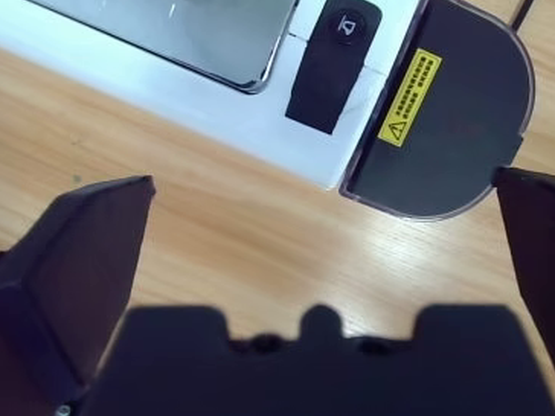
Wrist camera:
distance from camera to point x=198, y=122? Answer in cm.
18.9
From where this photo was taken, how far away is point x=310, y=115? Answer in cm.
16.7
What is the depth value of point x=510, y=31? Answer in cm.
19.5
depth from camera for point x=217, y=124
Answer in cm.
18.4
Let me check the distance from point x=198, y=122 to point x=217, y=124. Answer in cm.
0.9
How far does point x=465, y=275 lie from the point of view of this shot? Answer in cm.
38.7
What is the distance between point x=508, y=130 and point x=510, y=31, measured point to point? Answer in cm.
4.5
